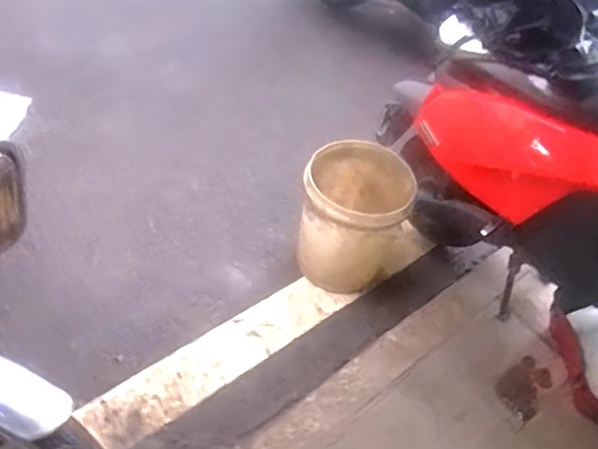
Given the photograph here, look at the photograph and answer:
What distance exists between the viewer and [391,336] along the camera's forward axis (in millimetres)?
1617

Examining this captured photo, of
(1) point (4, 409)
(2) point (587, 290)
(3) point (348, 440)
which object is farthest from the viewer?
(2) point (587, 290)

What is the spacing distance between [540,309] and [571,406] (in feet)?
0.912

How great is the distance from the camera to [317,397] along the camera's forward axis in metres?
1.513

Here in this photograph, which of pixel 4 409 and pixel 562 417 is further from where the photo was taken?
pixel 562 417

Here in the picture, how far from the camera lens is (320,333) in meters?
1.677

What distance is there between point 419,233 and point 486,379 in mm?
483

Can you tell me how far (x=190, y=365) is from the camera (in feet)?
5.029

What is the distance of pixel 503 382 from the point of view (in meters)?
1.558

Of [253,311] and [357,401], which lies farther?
[253,311]

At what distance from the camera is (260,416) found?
1.525 metres

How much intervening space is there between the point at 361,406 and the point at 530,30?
967 mm

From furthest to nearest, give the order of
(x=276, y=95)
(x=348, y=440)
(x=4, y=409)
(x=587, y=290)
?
(x=276, y=95)
(x=587, y=290)
(x=348, y=440)
(x=4, y=409)

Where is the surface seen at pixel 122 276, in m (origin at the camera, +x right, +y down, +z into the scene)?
(-0.496, 0.146, 1.677)

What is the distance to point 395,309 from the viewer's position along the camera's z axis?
5.680ft

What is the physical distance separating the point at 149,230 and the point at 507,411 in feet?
3.631

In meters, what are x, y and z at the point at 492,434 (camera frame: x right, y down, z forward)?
(0.479, 0.519, 1.482)

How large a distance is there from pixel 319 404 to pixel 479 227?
709 mm

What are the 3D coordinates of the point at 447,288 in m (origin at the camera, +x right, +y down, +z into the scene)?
(0.438, 0.189, 1.768)

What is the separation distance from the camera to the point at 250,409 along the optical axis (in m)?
1.531

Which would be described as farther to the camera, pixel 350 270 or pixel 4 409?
pixel 350 270

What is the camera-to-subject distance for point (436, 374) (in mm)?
1560

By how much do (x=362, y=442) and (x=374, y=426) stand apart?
50 mm
